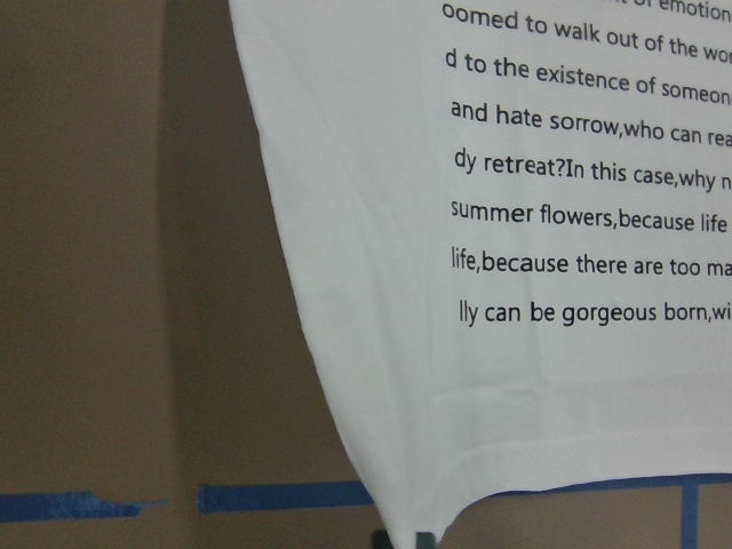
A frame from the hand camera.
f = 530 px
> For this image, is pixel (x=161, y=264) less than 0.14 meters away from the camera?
nope
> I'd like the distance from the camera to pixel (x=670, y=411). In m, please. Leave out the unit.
0.257
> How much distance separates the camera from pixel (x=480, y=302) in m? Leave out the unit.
0.234
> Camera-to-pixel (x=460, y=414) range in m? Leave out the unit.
0.230
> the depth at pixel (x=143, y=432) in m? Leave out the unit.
0.204
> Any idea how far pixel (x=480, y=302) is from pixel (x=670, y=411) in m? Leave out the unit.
0.113
